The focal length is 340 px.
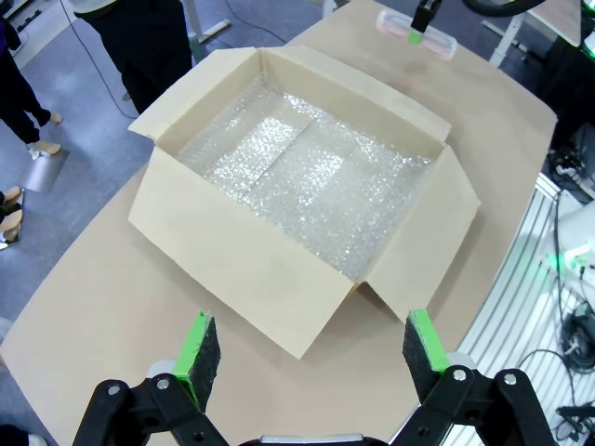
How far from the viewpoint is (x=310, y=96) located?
0.56 meters

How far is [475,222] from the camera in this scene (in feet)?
1.72

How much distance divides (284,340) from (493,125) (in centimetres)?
58.6

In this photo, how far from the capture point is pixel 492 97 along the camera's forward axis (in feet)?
2.08

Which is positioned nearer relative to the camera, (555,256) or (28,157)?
(555,256)

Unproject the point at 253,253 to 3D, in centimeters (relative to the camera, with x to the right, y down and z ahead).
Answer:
(-5.6, 3.1, 42.4)

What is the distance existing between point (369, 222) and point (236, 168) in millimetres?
231

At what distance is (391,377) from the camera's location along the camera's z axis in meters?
0.44

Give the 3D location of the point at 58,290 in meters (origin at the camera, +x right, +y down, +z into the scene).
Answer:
(-0.420, 0.109, 0.480)

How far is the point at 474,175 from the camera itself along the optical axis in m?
0.56

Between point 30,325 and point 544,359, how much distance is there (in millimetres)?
1049

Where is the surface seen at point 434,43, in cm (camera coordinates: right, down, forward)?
(25.5, -34.4, 52.4)

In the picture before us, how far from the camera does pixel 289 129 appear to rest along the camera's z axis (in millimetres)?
570

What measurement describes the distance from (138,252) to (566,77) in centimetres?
200.0

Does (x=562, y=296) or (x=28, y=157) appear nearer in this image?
(x=562, y=296)

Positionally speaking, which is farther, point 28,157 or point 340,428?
point 28,157

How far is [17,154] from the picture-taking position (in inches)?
65.81

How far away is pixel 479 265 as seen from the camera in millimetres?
499

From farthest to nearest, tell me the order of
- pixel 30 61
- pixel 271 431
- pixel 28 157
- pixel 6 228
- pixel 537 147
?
pixel 30 61 → pixel 28 157 → pixel 6 228 → pixel 537 147 → pixel 271 431

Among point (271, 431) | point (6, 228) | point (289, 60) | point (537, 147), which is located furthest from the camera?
point (6, 228)

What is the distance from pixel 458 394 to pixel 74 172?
2.05m

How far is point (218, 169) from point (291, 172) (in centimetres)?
12.0

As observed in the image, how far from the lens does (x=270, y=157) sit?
553 mm
